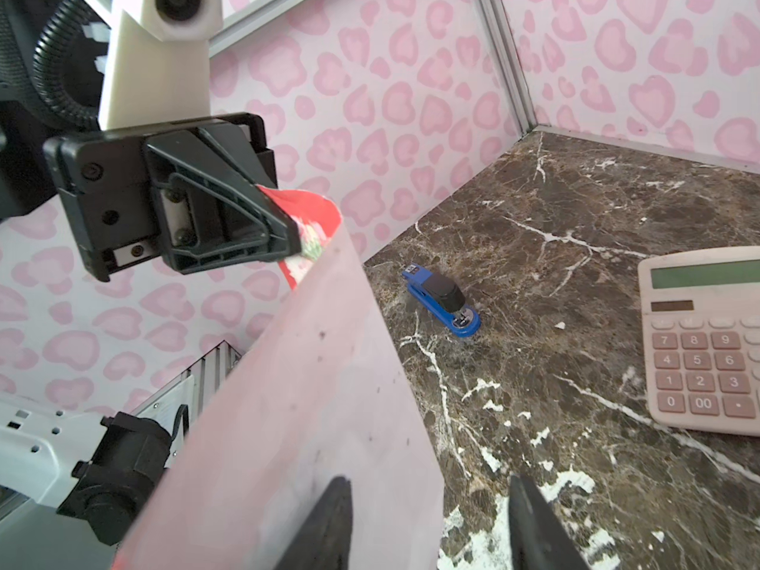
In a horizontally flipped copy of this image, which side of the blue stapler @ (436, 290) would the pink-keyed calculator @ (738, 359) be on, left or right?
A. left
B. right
A
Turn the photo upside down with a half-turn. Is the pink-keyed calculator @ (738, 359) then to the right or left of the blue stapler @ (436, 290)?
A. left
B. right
A
